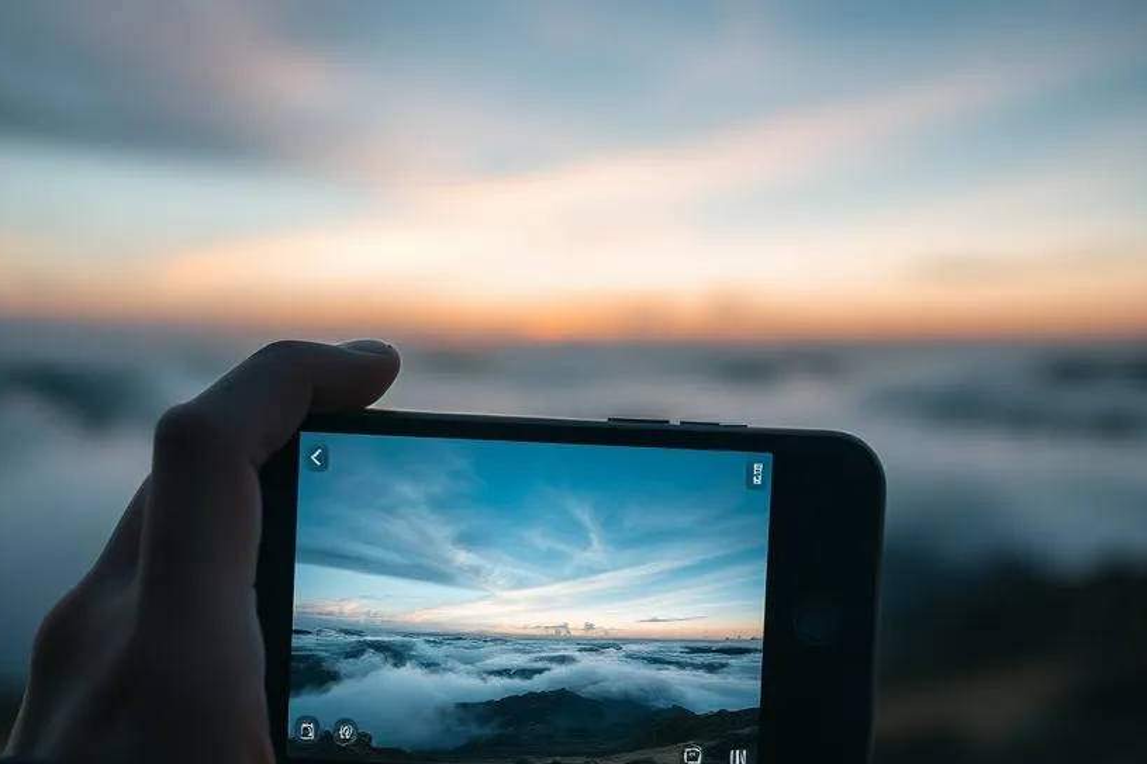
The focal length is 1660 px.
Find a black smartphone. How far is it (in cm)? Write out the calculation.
Location: (572, 604)
Opposite edges: (256, 591), (874, 621)
Apparent size = sqrt((874 - 256)^2 + (621 - 591)^2) = 619 px
True size: about 13.6 cm
Depth = focal length * true size / apparent size = 1660 * 13.6 / 619 = 36.5 cm
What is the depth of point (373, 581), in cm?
36.5
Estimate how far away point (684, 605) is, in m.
0.364
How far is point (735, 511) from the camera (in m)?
0.366
